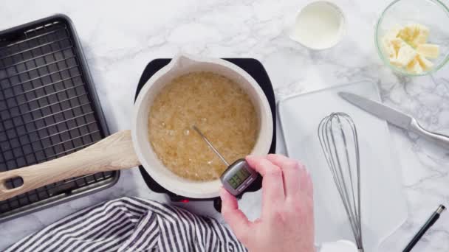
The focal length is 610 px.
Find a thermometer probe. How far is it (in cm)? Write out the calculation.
Location: (232, 171)
Edge pixels: (193, 125), (247, 187)
Span in pixels = √((247 − 193)² + (187 − 125)²) = 82 px
Physical span ≈ 10.5 cm
Distance from the camera = focal length × physical span ÷ span in pixels = 610 × 10.5 ÷ 82 = 78.1 cm
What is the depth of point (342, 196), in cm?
94.7
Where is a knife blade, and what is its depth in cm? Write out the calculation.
Location: (379, 110)
Edge pixels: (339, 92), (410, 124)
Span in pixels = √((410 − 339)² + (124 − 92)²) = 78 px
Physical span ≈ 12.0 cm
Distance from the camera = focal length × physical span ÷ span in pixels = 610 × 12.0 ÷ 78 = 93.8 cm
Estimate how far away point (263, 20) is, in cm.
95.0
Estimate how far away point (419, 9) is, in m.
0.962
